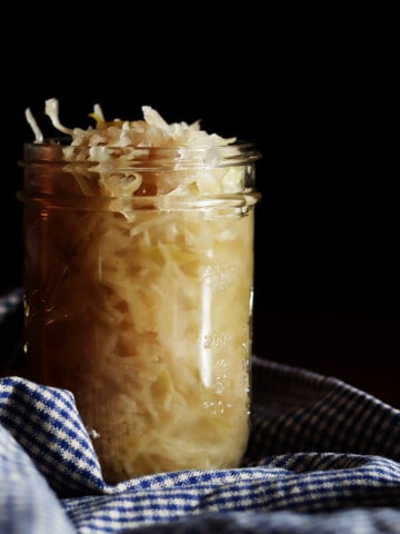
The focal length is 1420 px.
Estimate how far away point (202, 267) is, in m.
0.50
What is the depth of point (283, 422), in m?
0.57
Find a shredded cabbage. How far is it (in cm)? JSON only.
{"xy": [146, 296], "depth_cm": 49.3}
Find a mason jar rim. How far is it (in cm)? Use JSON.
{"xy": [139, 155], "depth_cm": 49.0}
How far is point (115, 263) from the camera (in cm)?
49.2
